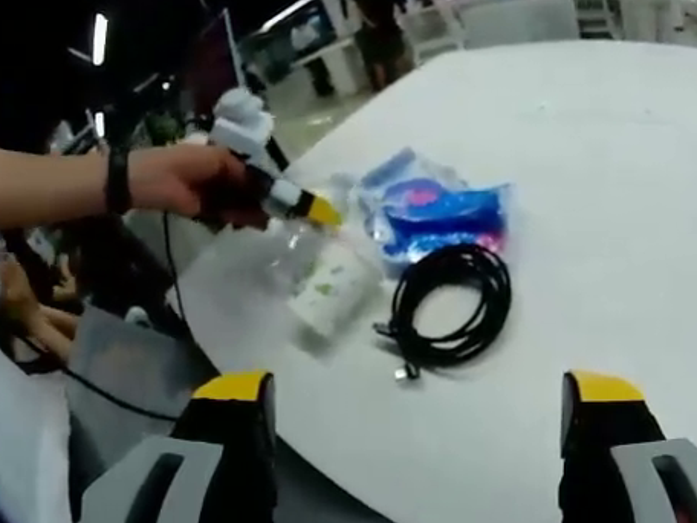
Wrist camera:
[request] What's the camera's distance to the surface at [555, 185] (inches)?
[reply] 12.0 inches
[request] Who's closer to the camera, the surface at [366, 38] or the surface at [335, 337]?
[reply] the surface at [335, 337]
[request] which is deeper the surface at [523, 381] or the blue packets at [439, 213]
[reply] the blue packets at [439, 213]
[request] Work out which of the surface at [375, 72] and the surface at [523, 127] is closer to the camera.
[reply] the surface at [523, 127]
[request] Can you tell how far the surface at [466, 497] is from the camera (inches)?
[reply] 6.3 inches
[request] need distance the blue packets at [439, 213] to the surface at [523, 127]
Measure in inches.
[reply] 10.2 inches
